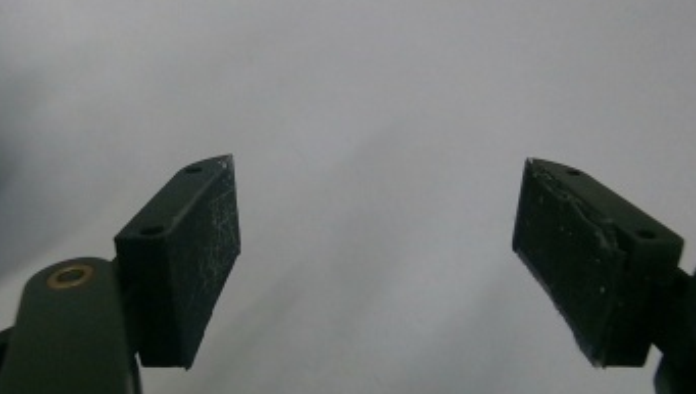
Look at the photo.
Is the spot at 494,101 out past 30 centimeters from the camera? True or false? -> False.
